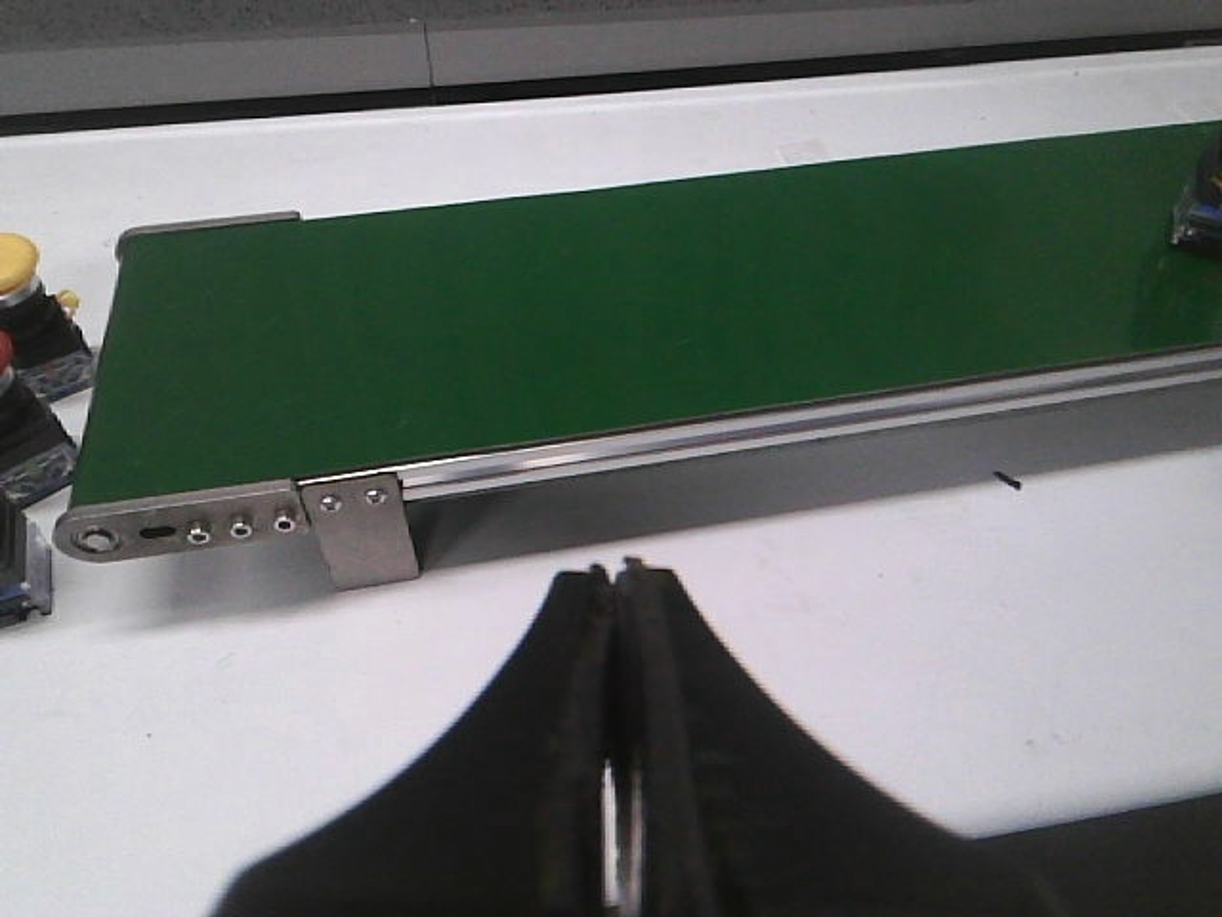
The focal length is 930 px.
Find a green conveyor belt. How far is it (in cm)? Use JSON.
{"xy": [629, 316], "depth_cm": 38.9}
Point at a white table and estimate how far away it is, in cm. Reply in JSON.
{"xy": [1072, 629], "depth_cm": 37.6}
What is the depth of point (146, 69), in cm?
57.0
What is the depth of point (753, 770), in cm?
7.4
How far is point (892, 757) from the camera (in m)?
0.341
